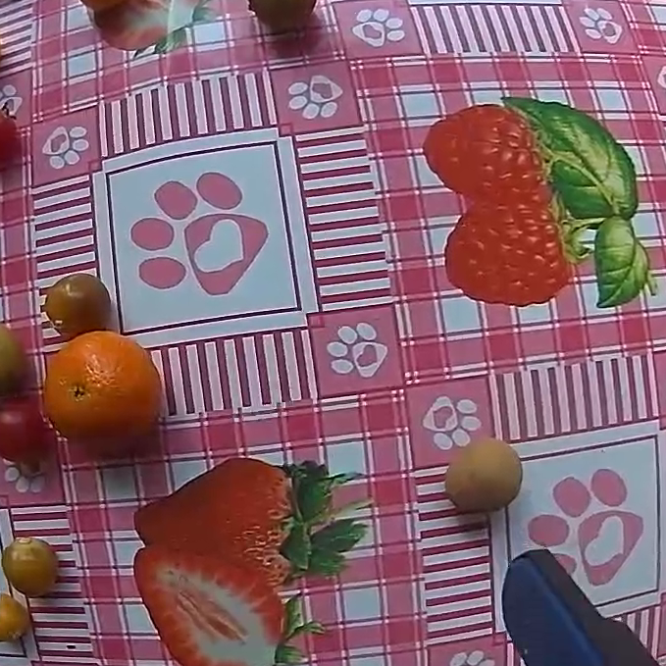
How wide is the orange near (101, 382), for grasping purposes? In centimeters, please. 3.8
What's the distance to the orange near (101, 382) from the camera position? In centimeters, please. 18.1
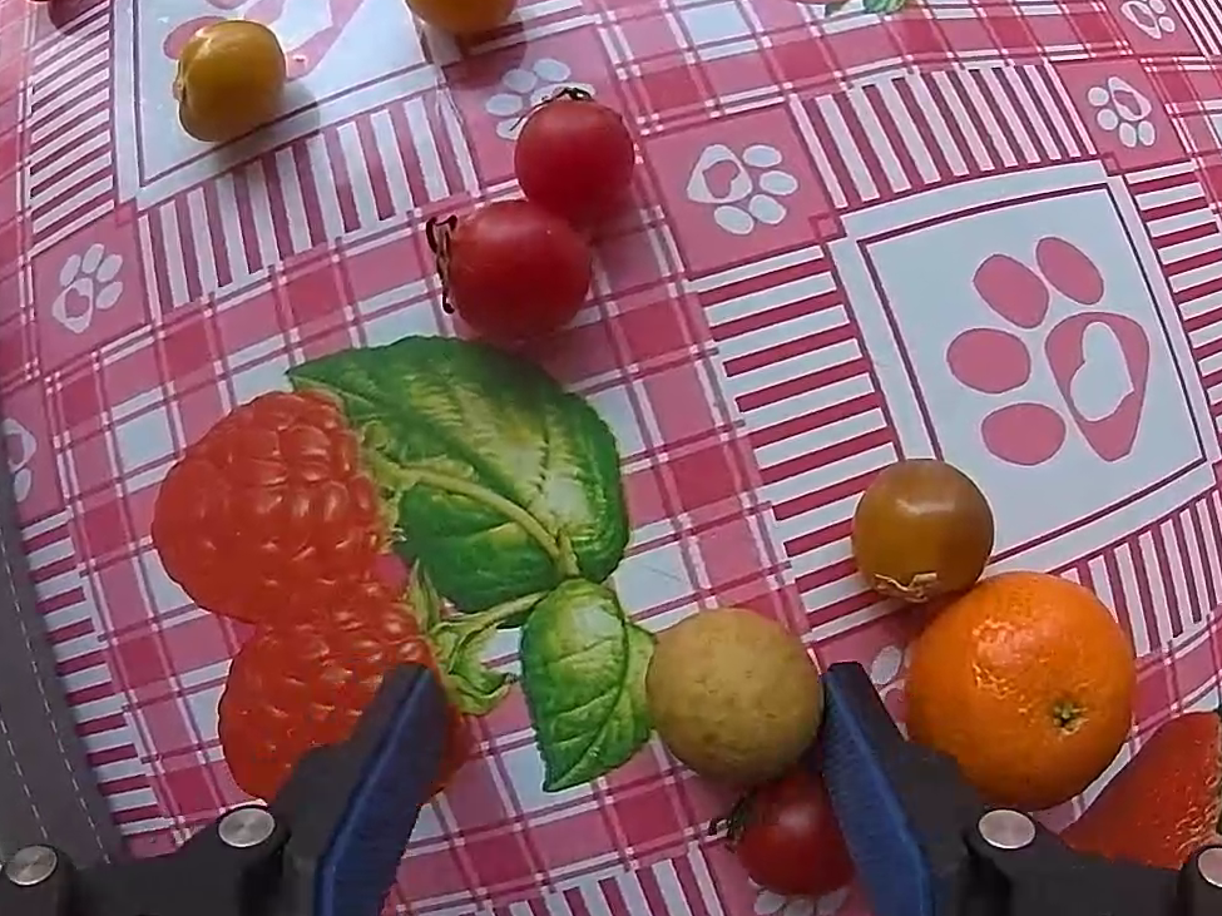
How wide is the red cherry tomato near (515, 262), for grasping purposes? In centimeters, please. 2.2
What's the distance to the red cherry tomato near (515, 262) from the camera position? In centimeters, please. 11.1
